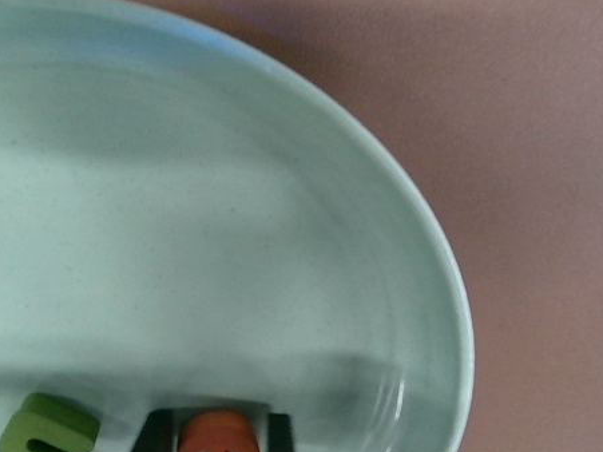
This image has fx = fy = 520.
Distance of the surface at (173,411) from camera < 7.6 centimeters? Return a boolean.
Answer: False
Is the surface at (52,113) less than 5.5 centimeters away from where the picture was taken? Return a boolean.
Answer: False
How much distance separates the camera from the surface at (296,8)? Roughly is fine. Answer in a sentence.
Answer: It's roughly 12 centimeters from the lens.
What depth would a depth sensor at the camera report for the surface at (102,261)? Roughly is fine. Tell me briefly.
Answer: 13 centimeters or so.
distance from camera to the surface at (563,151)? Roughly is fine. Answer in a sentence.
Answer: It's roughly 14 centimeters from the lens.
The surface at (52,113) is how far from the surface at (173,411)? Roughly is fine. Answer in a sentence.
Answer: It's about 9 centimeters.
